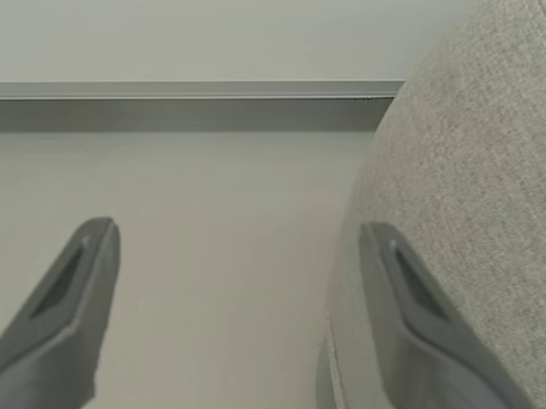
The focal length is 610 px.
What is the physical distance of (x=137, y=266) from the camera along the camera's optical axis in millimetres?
514

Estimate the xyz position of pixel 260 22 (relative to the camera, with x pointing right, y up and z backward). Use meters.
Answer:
(-0.011, 0.158, -0.523)

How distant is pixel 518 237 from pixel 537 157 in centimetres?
2.5

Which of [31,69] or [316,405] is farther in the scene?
[31,69]

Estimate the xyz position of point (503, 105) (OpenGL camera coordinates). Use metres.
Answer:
(0.074, 0.032, -0.201)

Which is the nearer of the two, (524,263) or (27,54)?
(524,263)

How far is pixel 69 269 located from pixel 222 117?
1.849 feet

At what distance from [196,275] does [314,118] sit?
236mm

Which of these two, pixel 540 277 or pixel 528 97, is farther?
pixel 528 97

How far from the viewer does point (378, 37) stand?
1.793ft

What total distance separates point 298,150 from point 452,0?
0.651 feet

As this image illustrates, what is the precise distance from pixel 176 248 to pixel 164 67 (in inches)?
6.60

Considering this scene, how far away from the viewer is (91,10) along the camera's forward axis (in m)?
0.499

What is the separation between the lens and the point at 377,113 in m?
0.667

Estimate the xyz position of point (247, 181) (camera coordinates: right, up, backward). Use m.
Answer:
(-0.025, 0.022, -0.587)

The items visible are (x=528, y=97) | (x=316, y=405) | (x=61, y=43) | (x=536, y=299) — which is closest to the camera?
(x=536, y=299)

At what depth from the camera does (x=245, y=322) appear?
485 millimetres

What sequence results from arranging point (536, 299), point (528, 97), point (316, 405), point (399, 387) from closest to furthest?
point (399, 387) → point (536, 299) → point (528, 97) → point (316, 405)

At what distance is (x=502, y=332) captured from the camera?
174 millimetres

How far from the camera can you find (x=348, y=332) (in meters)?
0.306

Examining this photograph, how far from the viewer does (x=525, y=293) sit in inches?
6.72

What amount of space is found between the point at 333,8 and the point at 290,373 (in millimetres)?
304

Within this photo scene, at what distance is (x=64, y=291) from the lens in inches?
3.55
